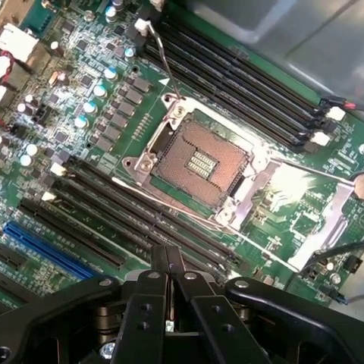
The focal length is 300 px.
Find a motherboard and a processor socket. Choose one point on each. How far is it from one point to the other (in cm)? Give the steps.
Motherboard: at (74, 99), depth ≈ 22.3 cm
Processor socket: at (199, 159), depth ≈ 22.4 cm
Offset in the image plane ≈ 10.4 cm
Depth offset = 22.4 - 22.3 = 0.1 cm
Total distance = sqrt(offset in the image plane^2 + depth offset^2) = sqrt(10.4^2 + 0.1^2) = 10.4 cm
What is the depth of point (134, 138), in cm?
22.4
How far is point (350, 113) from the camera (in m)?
0.219
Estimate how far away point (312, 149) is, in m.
0.204
